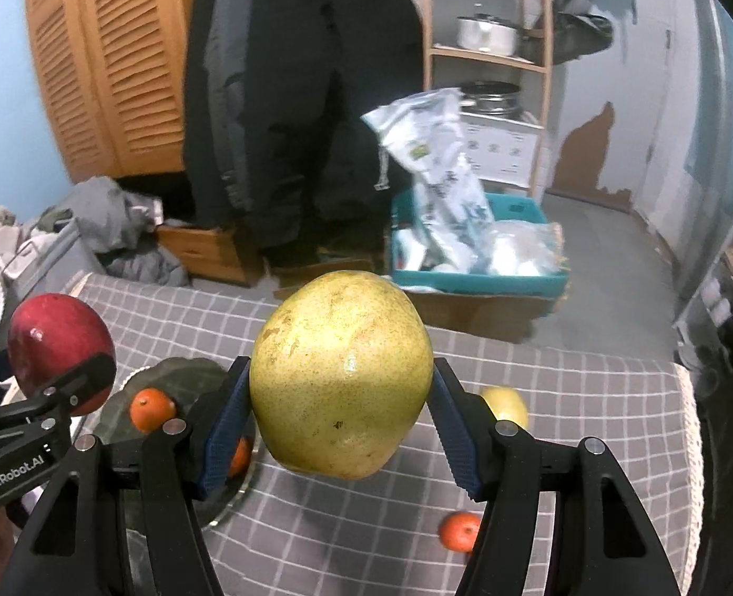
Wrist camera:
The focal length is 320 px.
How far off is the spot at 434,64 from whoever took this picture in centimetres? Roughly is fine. About 79 centimeters.
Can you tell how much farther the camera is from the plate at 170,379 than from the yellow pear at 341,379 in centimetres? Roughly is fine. About 27 centimeters.
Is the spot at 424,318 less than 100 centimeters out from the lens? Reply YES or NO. YES.
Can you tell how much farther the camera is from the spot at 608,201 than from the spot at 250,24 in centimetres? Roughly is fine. About 100 centimeters.
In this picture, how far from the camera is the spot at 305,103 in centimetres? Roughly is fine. About 49 centimeters.
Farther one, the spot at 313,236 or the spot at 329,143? The spot at 313,236.
